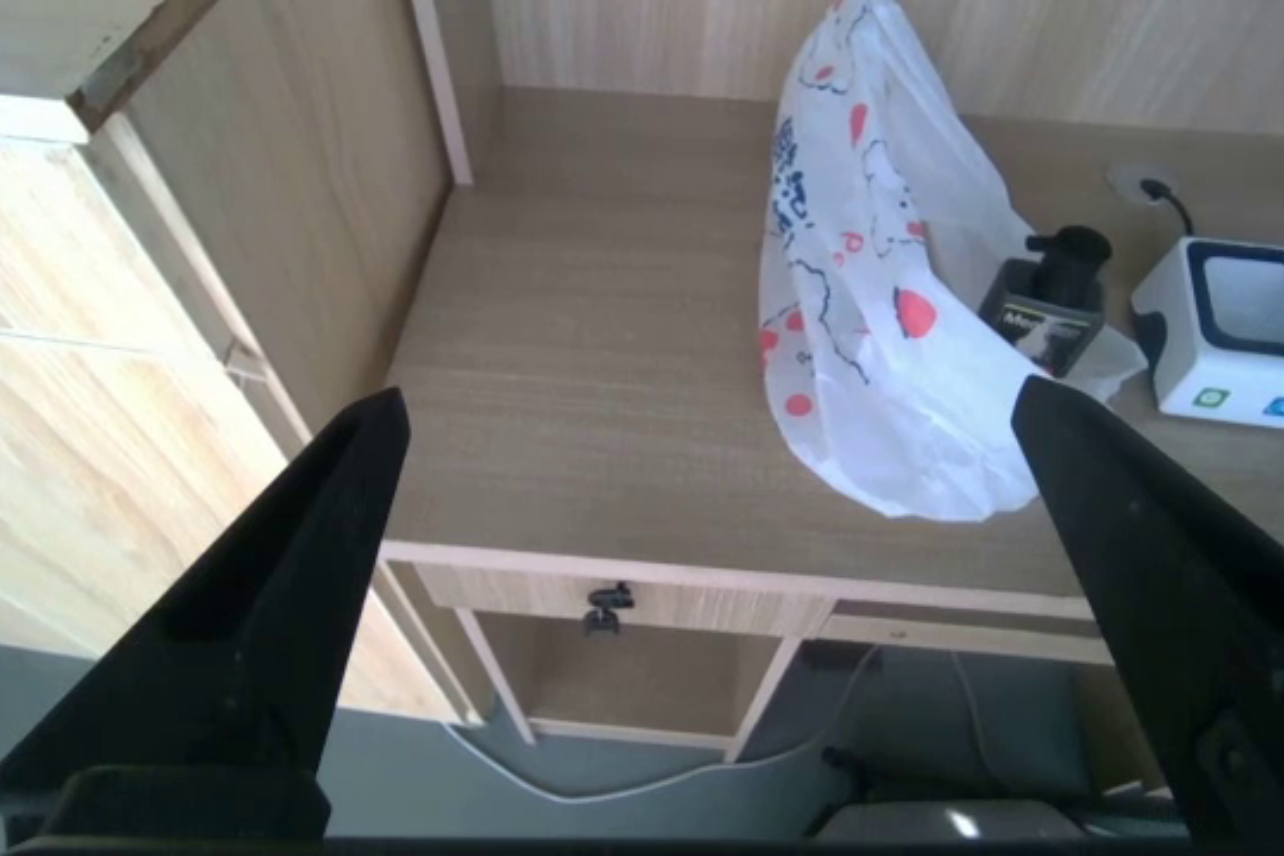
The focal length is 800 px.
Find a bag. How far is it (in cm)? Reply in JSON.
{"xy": [897, 376], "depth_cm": 42.6}
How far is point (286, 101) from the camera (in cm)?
39.5
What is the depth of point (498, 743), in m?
1.018
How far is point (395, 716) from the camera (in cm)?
103.6
